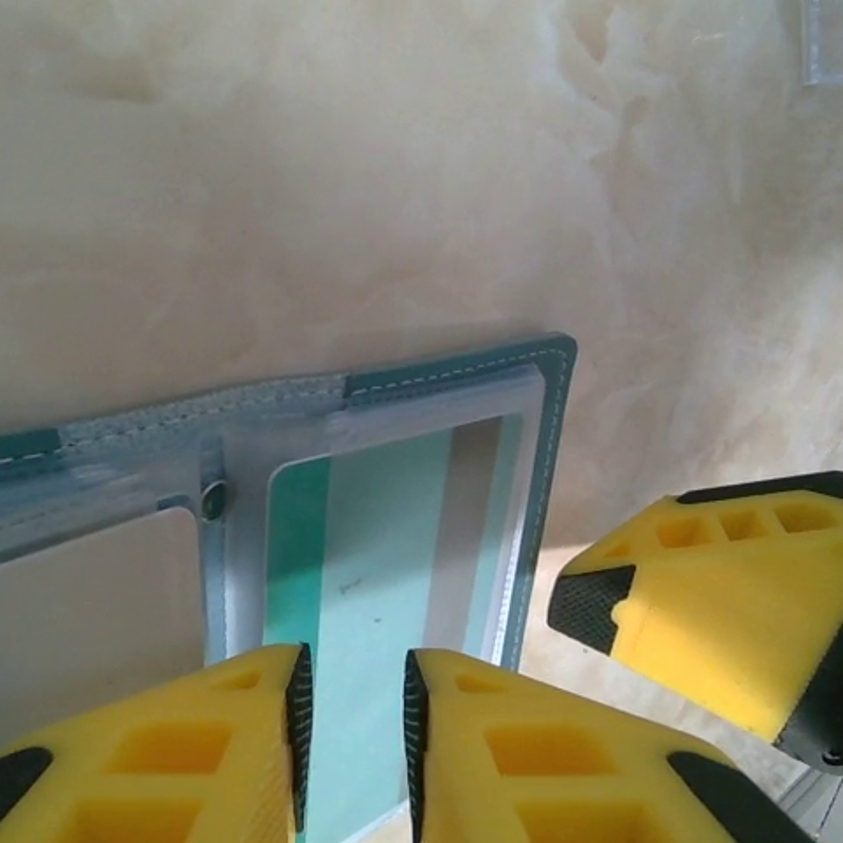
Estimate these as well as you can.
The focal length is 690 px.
Looking at this photo, what's the depth of the teal card at (383, 545), in centimeters? It's 11cm away.
